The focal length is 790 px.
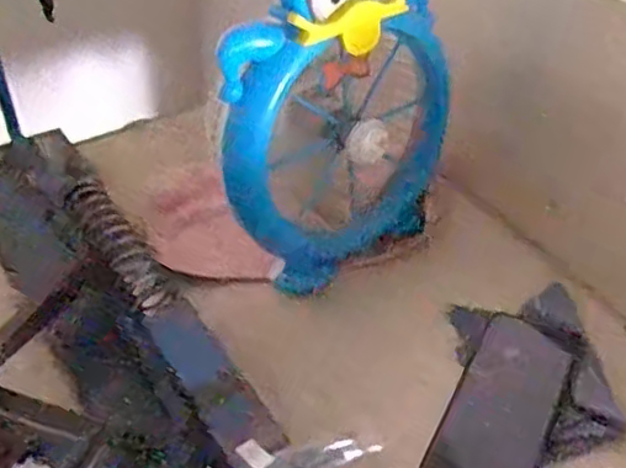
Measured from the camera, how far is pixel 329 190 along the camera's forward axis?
700 millimetres

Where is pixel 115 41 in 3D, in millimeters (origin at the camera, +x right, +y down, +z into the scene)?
(-309, -303, 1246)

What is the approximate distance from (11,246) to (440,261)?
0.401m

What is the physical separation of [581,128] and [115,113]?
0.880 metres

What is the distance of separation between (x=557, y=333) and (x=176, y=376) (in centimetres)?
31.1

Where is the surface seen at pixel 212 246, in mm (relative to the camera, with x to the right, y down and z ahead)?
(-98, 12, 792)

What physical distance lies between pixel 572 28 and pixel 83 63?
81.4 centimetres

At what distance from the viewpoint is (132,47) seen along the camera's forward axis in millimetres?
1277

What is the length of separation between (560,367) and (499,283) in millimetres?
109

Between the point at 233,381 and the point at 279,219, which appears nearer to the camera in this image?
the point at 233,381

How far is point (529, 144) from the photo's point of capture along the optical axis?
0.698m

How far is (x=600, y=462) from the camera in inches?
22.19

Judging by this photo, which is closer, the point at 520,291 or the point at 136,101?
the point at 520,291

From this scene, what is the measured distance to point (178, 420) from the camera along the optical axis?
1.740 ft

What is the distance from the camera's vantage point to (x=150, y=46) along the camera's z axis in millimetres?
1305

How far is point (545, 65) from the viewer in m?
0.669

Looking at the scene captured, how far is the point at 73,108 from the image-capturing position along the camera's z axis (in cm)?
126.2

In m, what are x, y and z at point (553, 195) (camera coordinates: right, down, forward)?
(0.213, -0.034, 0.686)

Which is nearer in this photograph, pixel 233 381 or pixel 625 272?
pixel 233 381

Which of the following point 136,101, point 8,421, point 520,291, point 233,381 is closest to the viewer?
point 8,421

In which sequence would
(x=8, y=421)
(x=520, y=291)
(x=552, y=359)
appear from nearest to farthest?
(x=8, y=421), (x=552, y=359), (x=520, y=291)

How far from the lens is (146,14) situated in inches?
49.63

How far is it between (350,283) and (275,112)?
7.20 inches
